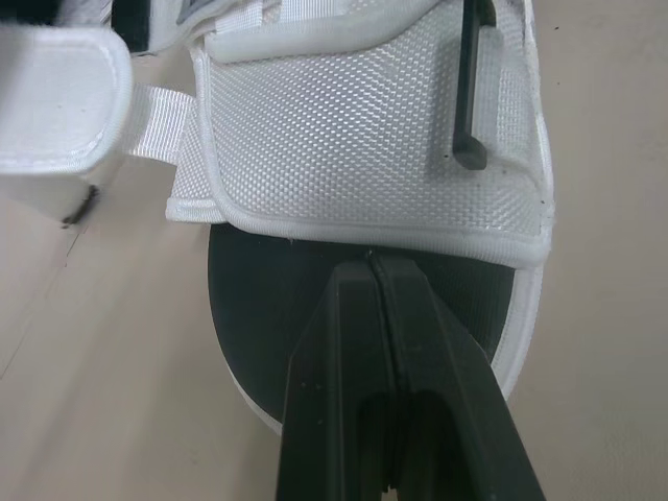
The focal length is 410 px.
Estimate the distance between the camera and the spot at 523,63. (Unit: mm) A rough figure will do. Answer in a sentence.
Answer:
The depth at the spot at 523,63 is 88 millimetres.
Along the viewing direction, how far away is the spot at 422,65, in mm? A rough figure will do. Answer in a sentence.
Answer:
In camera coordinates, the spot at 422,65 has a depth of 85 millimetres.
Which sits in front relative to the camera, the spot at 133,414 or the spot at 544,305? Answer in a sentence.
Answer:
Looking at the spot at 133,414 and the spot at 544,305, the camera sits closer to the spot at 544,305.
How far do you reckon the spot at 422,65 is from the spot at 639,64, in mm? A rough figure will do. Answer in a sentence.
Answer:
The direct distance between the spot at 422,65 and the spot at 639,64 works out to 70 millimetres.
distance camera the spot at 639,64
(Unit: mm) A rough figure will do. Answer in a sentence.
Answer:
The camera's distance to the spot at 639,64 comes out to 110 millimetres.
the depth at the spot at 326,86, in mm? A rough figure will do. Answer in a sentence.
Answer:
The camera is separated from the spot at 326,86 by 94 millimetres.
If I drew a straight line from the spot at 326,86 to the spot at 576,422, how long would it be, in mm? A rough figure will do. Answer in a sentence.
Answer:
The spot at 576,422 lies at a distance from the spot at 326,86 of about 90 millimetres.
